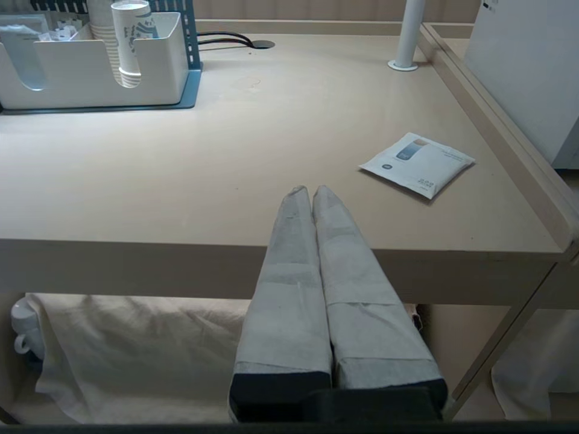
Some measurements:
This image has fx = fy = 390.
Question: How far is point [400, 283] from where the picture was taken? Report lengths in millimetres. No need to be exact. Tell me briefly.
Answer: About 438 mm.

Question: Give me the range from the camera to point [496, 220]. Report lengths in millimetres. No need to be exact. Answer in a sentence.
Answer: The depth is 445 mm.

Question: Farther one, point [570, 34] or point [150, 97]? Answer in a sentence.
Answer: Point [150, 97] is the more distant one.

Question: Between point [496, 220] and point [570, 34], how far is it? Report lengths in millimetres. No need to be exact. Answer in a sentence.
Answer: They're about 236 mm apart.

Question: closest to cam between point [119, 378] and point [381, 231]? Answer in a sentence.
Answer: I'd say point [381, 231].

